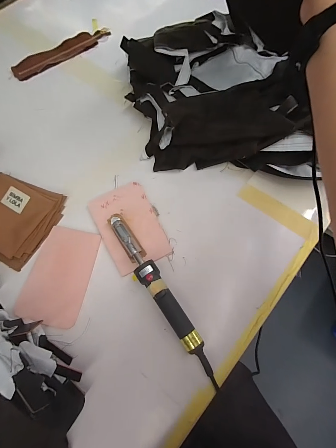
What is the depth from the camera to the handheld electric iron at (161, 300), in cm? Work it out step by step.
Edge pixels: (108, 220), (219, 387)
Actual size across the view ≈ 33.6 cm
Apparent size = √((219 − 108)² + (387 − 220)²) = 201 px
Focal length ≈ 240 px
Distance = focal length × actual size ÷ apparent size = 240 × 33.6 ÷ 201 = 40.1 cm
